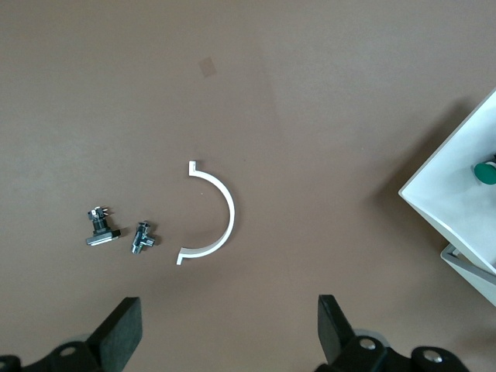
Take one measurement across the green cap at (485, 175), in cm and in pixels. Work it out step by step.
Physical size ~ 3.5 cm
Edges: (485, 163), (485, 183)
Apparent size = 183 - 163 = 20 px
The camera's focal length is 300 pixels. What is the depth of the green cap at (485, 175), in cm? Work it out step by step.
Depth = focal length * physical size / apparent size = 300 * 3.5 / 20 = 52.5 cm
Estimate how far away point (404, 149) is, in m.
0.557
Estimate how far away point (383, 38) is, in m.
0.525
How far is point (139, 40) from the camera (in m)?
0.517
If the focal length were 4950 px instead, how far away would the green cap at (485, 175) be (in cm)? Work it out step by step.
Depth = focal length * physical size / apparent size = 4950 * 3.5 / 20 = 866.2 cm
